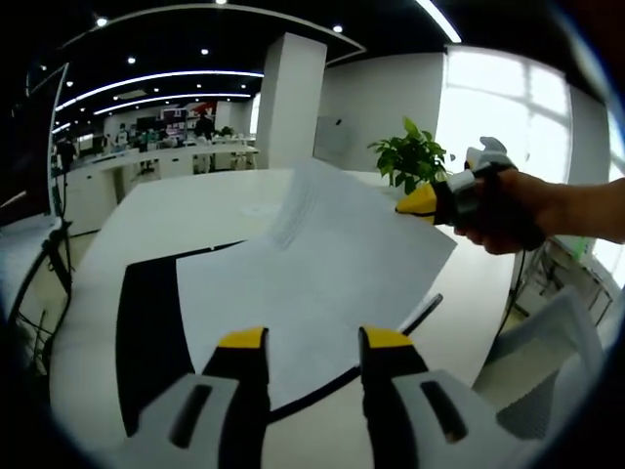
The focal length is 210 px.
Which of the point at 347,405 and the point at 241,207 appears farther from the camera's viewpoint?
the point at 241,207

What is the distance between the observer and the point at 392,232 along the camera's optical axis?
23.1 centimetres

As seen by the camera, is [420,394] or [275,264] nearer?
[420,394]

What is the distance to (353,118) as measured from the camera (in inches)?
116.84

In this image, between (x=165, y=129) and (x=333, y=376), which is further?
(x=165, y=129)

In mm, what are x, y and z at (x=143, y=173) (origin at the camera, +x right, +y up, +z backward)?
(-4358, 1548, -3696)

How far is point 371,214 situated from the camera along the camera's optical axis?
0.828 ft

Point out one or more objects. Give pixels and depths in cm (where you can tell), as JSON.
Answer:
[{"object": "potted plant", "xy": [409, 161], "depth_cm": 79.0}, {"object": "raised sheet", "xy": [322, 254]}]

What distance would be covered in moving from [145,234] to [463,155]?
2.730 m

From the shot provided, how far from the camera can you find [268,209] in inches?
22.16

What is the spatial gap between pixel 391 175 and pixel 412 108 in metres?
2.187

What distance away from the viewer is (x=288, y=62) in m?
2.098

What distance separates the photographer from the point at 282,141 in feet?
8.812

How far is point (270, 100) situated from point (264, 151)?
78.6cm

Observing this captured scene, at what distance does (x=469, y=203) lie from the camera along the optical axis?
173mm

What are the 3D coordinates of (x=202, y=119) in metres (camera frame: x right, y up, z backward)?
(-2.396, 2.457, -3.429)

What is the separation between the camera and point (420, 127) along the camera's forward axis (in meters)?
2.154

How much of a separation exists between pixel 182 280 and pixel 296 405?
9.71 inches
